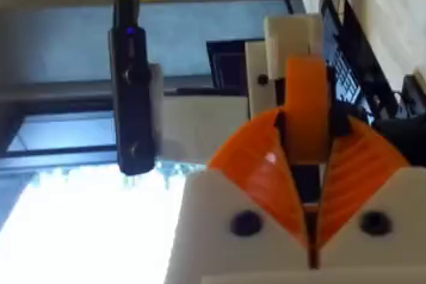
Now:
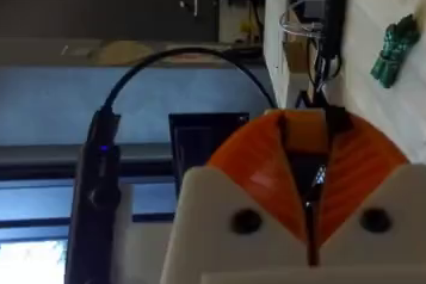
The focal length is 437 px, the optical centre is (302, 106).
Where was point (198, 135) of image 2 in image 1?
[236, 60]
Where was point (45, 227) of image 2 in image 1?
[105, 154]
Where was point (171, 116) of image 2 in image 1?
[208, 43]
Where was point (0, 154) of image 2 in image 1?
[58, 90]
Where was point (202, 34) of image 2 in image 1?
out of view
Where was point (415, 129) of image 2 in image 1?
out of view
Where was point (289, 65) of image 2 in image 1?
out of view
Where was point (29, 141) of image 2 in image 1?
[81, 77]
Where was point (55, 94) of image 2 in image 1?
[100, 32]
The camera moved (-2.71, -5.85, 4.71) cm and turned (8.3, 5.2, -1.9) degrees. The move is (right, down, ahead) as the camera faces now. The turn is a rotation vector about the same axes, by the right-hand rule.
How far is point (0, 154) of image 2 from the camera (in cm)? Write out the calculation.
Same point in image 1: (58, 90)
Lens distortion: small
Without the rotation = (58, 90) rotated by (-8.3, -5.2, 1.9) degrees = (2, 145)
Disparity in y = 145 − 154 = -9 px, too small to triangulate
Depth by eye ≈ 321.1 cm
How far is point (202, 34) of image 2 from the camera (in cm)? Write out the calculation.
Same point in image 1: out of view, so can't triangulate
Depth by eye ≈ 496.7 cm
